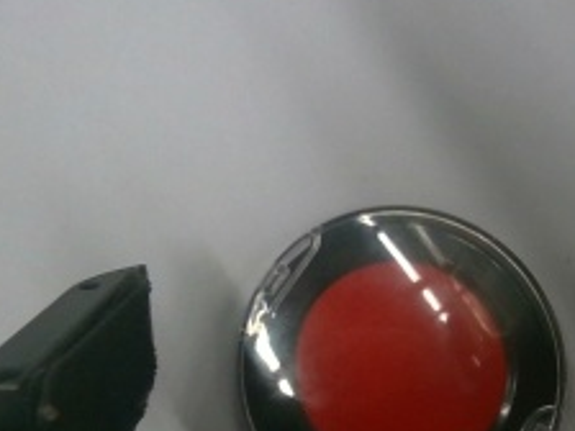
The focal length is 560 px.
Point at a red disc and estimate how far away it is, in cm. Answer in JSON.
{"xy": [401, 355], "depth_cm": 10.5}
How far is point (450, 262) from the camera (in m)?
0.108
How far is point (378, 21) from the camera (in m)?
0.126
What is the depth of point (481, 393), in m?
0.104
